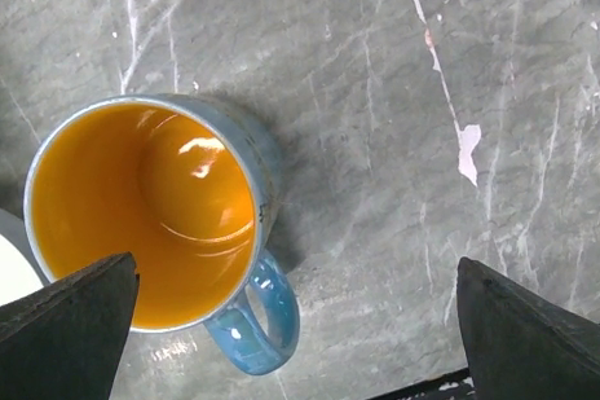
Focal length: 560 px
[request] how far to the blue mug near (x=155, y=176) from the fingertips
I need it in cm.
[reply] Around 17.2 cm, I'd say.
